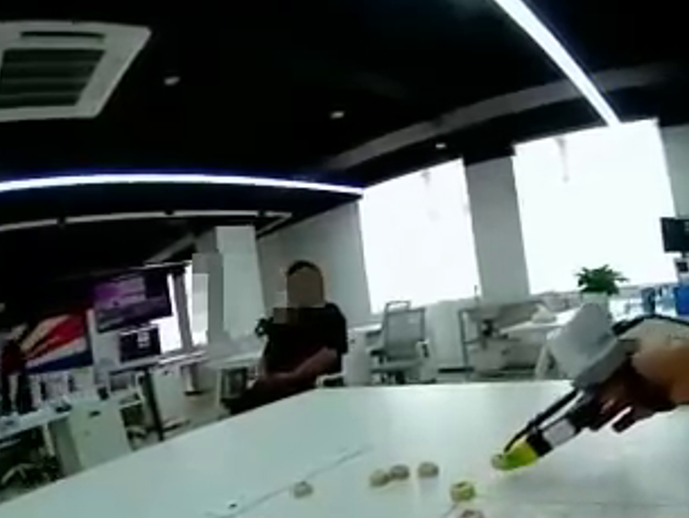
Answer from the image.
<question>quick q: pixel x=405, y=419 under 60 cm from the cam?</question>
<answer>no</answer>
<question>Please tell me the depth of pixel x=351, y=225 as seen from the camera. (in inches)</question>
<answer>252.9 in</answer>
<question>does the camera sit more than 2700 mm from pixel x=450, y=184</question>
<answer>yes</answer>
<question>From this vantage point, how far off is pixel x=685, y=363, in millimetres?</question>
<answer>374 mm</answer>
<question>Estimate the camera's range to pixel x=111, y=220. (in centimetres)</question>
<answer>554.5 cm</answer>
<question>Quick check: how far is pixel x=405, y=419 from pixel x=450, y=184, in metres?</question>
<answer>4.887 m</answer>
